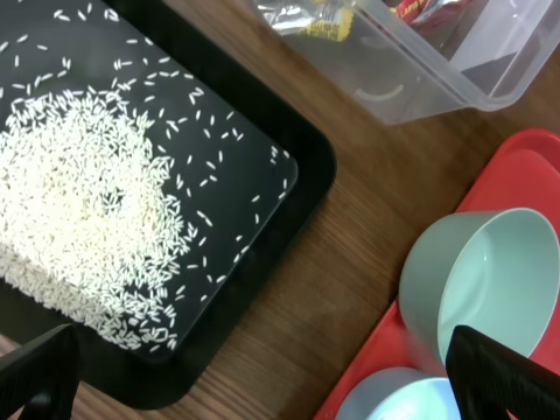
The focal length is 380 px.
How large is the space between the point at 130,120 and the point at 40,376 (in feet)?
0.60

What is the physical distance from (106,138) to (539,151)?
1.085ft

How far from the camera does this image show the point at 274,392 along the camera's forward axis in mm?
263

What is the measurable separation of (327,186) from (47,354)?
0.17 meters

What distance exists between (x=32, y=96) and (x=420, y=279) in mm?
267

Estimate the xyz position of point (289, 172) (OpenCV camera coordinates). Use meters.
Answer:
(0.007, -0.026, 0.260)

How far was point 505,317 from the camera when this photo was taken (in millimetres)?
289

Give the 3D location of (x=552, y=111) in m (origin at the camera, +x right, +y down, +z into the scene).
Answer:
(0.232, -0.084, 0.328)

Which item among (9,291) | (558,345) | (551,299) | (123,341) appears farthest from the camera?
(558,345)

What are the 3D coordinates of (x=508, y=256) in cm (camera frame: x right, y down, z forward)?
(17.4, 3.5, 29.2)

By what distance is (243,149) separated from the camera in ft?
0.82

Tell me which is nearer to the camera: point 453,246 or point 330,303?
point 453,246

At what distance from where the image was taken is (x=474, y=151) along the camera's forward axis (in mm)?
306

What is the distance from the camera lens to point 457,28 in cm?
27.8

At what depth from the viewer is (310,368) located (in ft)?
0.89

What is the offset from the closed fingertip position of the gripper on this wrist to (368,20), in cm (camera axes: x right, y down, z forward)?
(4.6, -12.5, 8.7)

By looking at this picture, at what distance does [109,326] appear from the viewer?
229mm

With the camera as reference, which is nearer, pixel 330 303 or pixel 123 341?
pixel 123 341

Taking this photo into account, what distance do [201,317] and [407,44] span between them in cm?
19.6

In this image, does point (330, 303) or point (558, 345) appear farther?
point (558, 345)

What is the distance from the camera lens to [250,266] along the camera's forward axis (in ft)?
0.80

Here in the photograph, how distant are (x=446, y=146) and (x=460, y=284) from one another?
0.11 m

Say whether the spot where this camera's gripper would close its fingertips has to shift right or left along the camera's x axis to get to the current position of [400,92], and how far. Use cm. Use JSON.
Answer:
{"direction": "right", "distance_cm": 7.5}

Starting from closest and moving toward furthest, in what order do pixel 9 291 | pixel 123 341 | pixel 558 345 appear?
1. pixel 9 291
2. pixel 123 341
3. pixel 558 345

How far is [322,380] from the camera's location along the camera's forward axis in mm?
272

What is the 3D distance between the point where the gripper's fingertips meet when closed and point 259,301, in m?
0.17

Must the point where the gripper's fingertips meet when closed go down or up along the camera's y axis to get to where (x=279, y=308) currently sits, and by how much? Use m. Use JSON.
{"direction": "down", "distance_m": 0.034}
